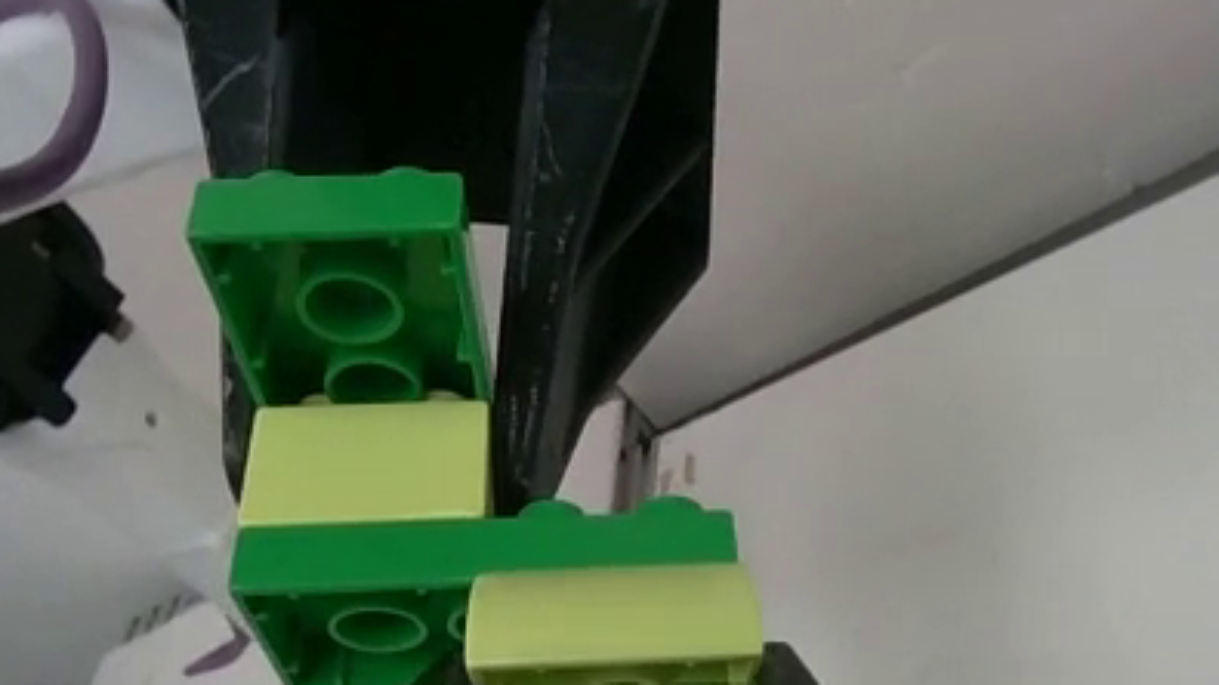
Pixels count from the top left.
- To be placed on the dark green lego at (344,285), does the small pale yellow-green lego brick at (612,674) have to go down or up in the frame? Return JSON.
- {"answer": "up"}
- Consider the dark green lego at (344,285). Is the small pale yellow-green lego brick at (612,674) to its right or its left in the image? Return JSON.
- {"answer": "right"}
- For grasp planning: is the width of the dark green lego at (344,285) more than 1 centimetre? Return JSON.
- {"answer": true}
